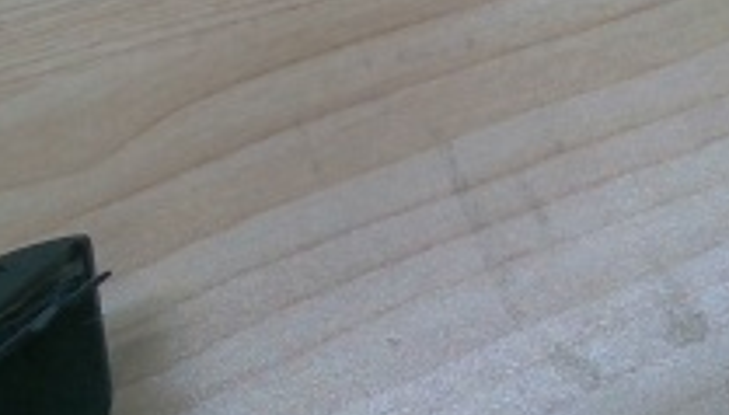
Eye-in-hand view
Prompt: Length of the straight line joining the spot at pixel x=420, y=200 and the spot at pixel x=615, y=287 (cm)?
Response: 3.1 centimetres

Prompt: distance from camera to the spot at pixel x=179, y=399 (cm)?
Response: 10.2 centimetres

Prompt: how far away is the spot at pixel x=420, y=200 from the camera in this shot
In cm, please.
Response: 11.2 centimetres

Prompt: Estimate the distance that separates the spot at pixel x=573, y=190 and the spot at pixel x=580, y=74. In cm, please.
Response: 2.1 centimetres

